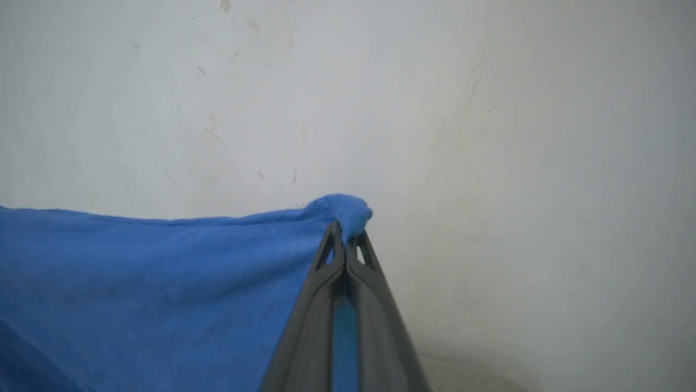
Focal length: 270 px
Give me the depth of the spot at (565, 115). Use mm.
312 millimeters.
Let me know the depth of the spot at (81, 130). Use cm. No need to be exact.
51 centimeters.
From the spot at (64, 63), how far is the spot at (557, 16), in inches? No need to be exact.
30 inches.
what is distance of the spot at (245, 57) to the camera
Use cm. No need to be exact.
38 centimeters.
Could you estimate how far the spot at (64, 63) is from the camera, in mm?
452 millimeters.
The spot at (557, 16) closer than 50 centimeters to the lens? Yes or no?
Yes.
